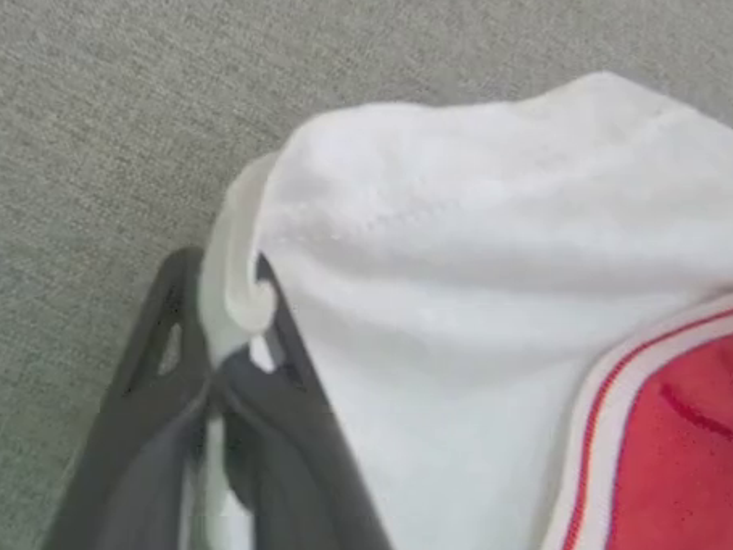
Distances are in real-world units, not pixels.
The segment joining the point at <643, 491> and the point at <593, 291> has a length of 5.0 cm.
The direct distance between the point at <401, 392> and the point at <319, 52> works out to 7.7 cm.
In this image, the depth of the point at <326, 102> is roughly 17.5 cm.
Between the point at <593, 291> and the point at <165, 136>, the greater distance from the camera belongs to the point at <593, 291>.
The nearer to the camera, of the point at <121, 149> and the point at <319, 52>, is the point at <121, 149>.
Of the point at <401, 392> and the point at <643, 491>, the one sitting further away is the point at <643, 491>.
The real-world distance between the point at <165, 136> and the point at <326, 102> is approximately 4.0 cm.
